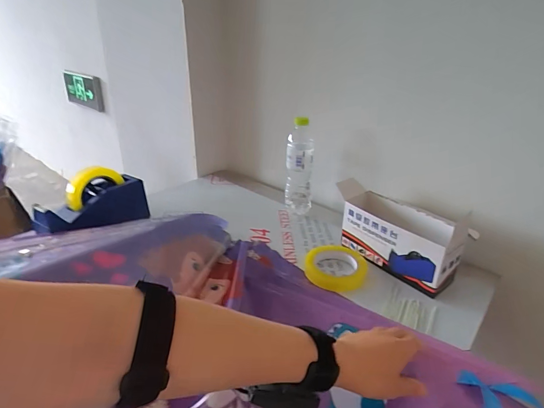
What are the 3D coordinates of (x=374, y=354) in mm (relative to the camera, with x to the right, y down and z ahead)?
(107, 157, 342)

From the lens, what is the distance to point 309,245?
687 mm

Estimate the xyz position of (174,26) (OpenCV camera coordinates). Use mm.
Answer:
(-304, -556, 1069)

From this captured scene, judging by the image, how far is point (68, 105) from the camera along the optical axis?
207.4cm

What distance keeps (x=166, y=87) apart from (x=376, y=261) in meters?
1.138

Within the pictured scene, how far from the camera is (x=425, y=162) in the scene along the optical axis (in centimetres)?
86.3

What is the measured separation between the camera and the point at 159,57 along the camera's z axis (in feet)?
4.274

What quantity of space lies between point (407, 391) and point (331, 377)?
0.398ft

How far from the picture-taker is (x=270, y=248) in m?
0.685

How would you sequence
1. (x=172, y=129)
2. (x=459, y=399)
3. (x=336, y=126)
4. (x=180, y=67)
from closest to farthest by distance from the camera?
(x=459, y=399) < (x=336, y=126) < (x=180, y=67) < (x=172, y=129)

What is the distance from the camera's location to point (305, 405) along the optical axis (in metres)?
0.319

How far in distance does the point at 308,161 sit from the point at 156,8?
0.792 meters

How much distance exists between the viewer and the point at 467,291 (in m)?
0.575

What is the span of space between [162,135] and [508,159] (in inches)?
55.10

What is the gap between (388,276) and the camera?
0.600 metres

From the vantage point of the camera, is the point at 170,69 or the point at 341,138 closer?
the point at 341,138

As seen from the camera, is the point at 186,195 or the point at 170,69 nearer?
the point at 186,195

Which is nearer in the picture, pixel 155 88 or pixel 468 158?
pixel 468 158

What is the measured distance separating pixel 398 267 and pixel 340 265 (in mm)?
108

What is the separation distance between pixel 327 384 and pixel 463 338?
31.9cm

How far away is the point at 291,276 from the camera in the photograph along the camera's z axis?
59.9 cm

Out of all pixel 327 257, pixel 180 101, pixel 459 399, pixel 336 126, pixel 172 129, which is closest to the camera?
pixel 459 399

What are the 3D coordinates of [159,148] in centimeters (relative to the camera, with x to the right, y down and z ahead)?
(-55.5, -27.7, 169.4)
